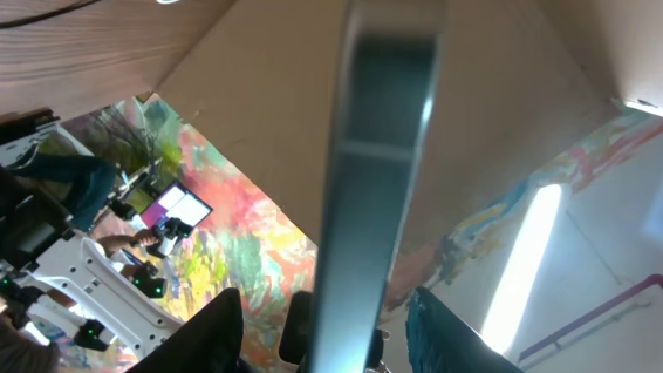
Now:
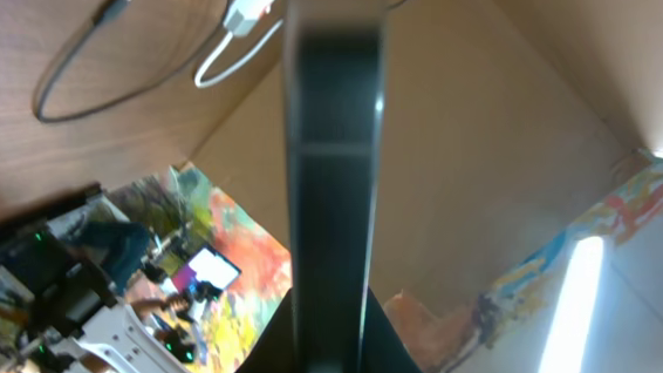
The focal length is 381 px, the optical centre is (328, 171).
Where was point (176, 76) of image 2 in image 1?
out of view
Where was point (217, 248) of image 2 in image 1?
[187, 186]
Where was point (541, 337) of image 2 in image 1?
[496, 275]
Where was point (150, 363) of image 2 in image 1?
[112, 295]
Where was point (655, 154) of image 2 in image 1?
[626, 104]
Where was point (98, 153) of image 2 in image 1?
[45, 73]
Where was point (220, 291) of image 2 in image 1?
[191, 228]
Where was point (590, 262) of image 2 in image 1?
[548, 208]
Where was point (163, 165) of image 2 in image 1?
[126, 96]
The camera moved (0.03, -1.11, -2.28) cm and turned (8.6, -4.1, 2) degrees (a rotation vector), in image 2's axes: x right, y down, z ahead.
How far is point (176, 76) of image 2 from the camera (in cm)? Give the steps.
Same point in image 1: out of view, so can't triangulate
Depth ~ 52.5 cm
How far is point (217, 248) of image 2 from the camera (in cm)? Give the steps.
Same point in image 1: (187, 186)
Lens distortion: small
Corrected for the turn = (187, 186) rotated by (-8.6, 4.1, -2) degrees = (217, 247)
Disparity in y = 247 - 248 = -1 px, too small to triangulate
Depth ~ 272.0 cm
